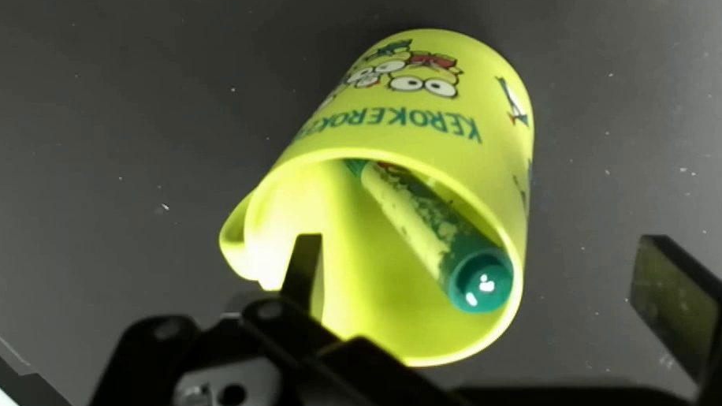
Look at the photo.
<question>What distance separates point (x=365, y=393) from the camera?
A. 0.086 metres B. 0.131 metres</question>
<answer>A.</answer>
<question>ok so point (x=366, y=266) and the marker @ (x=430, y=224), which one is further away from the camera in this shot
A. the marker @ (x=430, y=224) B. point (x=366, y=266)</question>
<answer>B.</answer>
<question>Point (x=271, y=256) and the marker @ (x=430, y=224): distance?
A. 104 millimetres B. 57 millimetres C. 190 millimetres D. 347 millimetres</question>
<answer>B.</answer>
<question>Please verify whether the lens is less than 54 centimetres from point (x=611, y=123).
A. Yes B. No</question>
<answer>A.</answer>
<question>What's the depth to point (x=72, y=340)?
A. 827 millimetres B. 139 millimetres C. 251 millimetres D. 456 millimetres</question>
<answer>D.</answer>
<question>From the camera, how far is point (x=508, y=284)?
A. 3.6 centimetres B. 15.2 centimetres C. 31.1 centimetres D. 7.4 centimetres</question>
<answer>B.</answer>
